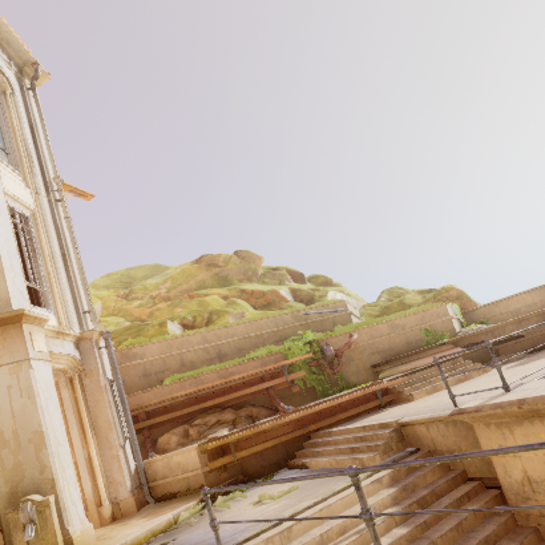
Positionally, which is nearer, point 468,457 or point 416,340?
point 468,457

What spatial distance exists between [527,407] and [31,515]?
7.69 m

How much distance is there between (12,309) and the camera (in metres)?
8.06

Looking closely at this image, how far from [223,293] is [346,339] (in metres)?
11.4

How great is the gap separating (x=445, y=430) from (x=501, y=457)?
4.22 feet

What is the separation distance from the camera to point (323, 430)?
34.3ft

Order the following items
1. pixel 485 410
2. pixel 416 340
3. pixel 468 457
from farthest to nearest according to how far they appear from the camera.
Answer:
pixel 416 340 → pixel 485 410 → pixel 468 457

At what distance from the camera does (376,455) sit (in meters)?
7.61

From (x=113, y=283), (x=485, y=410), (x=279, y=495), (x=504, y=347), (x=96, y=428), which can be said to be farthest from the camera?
(x=113, y=283)

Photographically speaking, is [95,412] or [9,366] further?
[95,412]

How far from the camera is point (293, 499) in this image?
6.94 meters

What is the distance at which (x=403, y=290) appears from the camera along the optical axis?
26.1m

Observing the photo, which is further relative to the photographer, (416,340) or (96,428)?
(416,340)

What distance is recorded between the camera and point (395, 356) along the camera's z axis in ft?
49.7

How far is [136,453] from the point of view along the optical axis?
993 cm

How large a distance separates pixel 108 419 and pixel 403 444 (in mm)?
6842

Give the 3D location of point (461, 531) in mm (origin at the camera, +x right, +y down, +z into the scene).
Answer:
(2760, 3779, 5751)

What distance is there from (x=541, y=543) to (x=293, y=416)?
5.42 m

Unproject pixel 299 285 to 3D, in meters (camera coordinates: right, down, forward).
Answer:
(1.88, 1.10, 29.51)

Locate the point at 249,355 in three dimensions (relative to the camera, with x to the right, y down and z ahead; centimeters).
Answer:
(-83, 305, 1485)

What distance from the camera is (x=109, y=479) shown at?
9.42m

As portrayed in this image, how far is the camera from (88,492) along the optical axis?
9.11 meters

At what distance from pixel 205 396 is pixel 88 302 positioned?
448 cm
